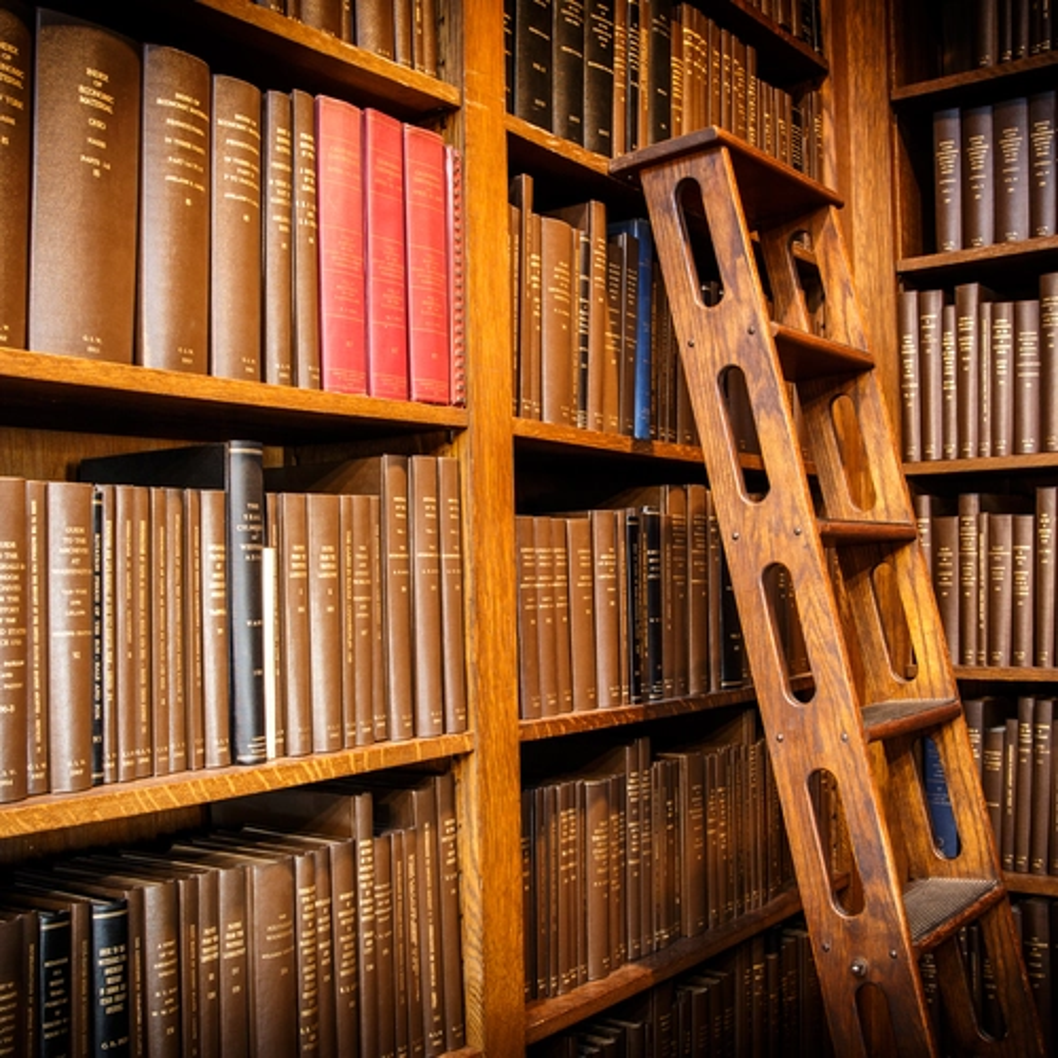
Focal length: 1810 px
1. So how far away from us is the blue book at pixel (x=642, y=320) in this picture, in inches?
87.2in
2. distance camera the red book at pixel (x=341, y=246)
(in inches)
71.8in
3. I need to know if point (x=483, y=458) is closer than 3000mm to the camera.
yep
